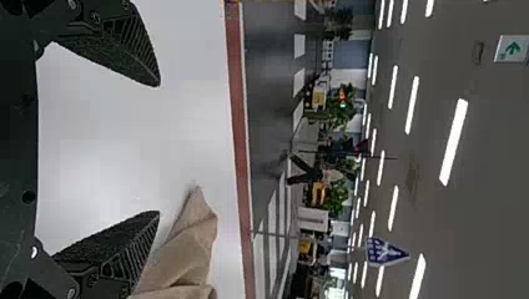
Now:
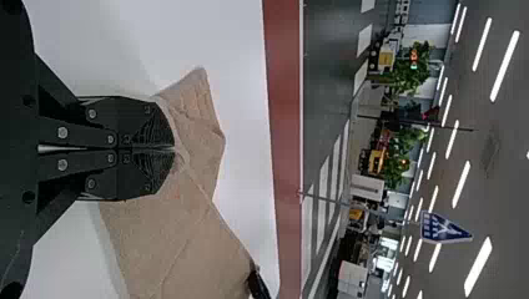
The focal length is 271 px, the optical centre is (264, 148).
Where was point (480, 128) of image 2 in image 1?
[402, 157]
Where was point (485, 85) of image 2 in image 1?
[400, 120]
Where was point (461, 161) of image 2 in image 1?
[390, 186]
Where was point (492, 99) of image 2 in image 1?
[407, 131]
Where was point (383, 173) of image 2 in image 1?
[326, 204]
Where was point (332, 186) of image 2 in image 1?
[280, 221]
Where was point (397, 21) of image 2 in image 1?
[324, 66]
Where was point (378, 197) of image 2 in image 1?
[324, 227]
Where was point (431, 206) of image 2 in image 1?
[370, 230]
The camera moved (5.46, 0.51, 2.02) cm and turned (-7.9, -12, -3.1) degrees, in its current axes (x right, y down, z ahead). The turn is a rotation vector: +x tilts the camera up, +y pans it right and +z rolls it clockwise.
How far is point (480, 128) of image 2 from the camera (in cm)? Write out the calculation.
Same point in image 1: (402, 157)
Lens distortion: small
Without the rotation = (402, 157) rotated by (7.9, 12, 3.1) degrees = (484, 128)
Shift in x = 484 − 480 = 4 px, too small to triangulate
Estimated depth ≈ 558.2 cm
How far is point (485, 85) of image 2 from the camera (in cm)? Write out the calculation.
Same point in image 1: (400, 120)
Lens distortion: small
Without the rotation = (400, 120) rotated by (7.9, 12, 3.1) degrees = (488, 85)
Shift in x = 488 − 485 = 3 px, too small to triangulate
Estimated depth ≈ 578.6 cm
